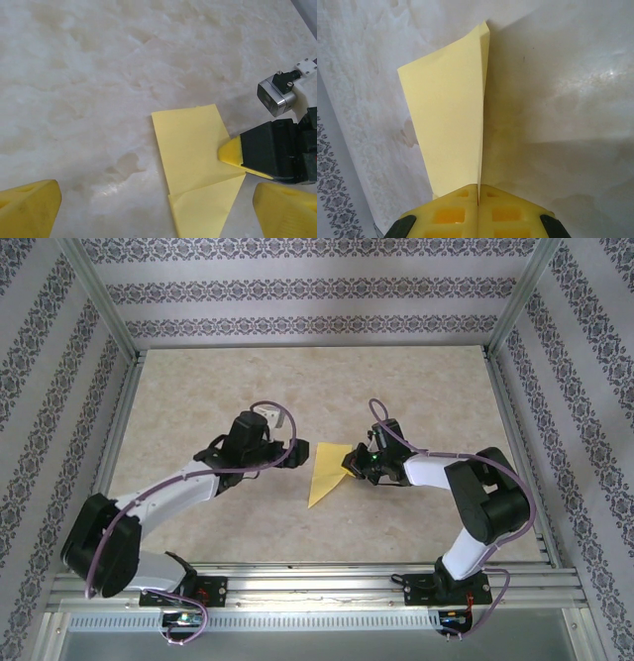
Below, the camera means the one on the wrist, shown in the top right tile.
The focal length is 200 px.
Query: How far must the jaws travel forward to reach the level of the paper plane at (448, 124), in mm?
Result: 42 mm
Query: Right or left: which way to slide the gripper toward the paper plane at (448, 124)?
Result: left
